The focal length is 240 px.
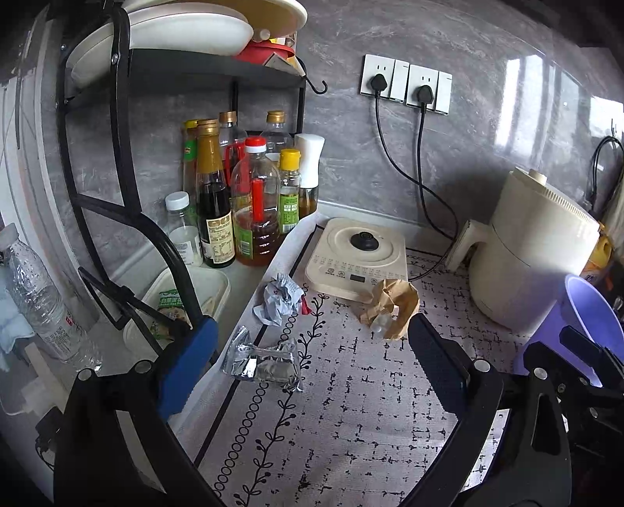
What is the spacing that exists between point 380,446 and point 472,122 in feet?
1.828

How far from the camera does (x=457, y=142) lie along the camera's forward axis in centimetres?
38.5

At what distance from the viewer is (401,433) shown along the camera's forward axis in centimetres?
20.0

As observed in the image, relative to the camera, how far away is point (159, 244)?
144 millimetres

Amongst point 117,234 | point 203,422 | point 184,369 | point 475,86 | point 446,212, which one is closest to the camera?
point 184,369

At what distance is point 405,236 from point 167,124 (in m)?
0.532

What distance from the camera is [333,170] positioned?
0.501 meters

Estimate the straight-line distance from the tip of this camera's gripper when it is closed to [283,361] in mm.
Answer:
154

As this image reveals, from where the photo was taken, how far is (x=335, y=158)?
1.593 ft

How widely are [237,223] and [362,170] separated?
28.2 cm

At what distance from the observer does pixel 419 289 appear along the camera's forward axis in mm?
405

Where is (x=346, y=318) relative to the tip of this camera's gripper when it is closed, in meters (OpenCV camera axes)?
(0.052, 0.066, 0.216)

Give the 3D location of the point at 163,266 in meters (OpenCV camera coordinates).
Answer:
(-0.264, 0.029, 0.369)

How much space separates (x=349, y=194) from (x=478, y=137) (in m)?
0.321

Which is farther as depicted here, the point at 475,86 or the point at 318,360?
the point at 475,86

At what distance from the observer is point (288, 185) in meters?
0.416

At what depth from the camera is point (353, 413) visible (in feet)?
0.741

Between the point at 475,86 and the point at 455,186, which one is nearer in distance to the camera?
the point at 475,86

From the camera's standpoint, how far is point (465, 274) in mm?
447

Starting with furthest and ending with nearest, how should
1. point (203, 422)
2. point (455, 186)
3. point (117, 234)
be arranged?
point (455, 186), point (117, 234), point (203, 422)

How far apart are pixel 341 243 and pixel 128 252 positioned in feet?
1.265

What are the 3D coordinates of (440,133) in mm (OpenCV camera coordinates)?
(259, -233, 389)

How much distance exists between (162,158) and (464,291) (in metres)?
0.611

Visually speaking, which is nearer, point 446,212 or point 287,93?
point 287,93

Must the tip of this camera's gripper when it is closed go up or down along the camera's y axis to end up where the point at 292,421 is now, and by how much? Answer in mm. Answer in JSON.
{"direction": "down", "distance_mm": 152}

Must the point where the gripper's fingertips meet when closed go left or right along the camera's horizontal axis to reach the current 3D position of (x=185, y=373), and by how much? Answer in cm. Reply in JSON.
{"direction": "left", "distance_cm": 4.8}

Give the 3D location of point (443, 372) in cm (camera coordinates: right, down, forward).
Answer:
(5.0, 4.6, 7.2)
